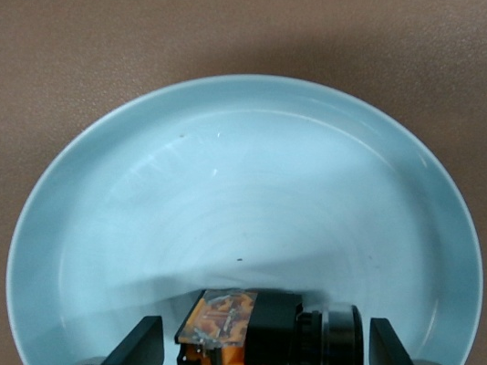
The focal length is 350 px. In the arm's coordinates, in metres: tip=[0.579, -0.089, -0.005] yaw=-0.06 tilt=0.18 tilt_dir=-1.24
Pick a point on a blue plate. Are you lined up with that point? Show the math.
Blue plate: at (239, 190)
Where the gripper would land: (266, 337)
Offset right in the image ~ -0.008 m
Offset up in the image ~ 0.071 m
Image right, in the arm's axes = (cos(yaw), sin(yaw)) = (cos(-0.06), sin(-0.06)) = (0.998, -0.060)
Image up, in the arm's axes = (-sin(yaw), cos(yaw)) = (0.060, 0.998)
Move = offset right * image right + offset up * image up = -0.008 * (0.998, -0.060) + 0.071 * (0.060, 0.998) = (-0.004, 0.071) m
Goal = tip + move = (0.579, -0.089) + (-0.004, 0.071) = (0.575, -0.018) m
Distance to move = sqrt((-0.004)**2 + 0.071**2) = 0.071 m
Lined up (within 0.02 m)? 0.071 >= 0.02, so no
